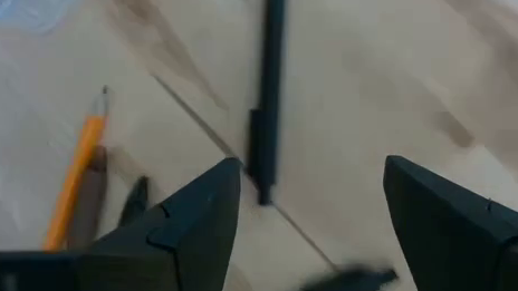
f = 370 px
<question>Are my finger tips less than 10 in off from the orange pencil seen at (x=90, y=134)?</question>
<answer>Yes.</answer>
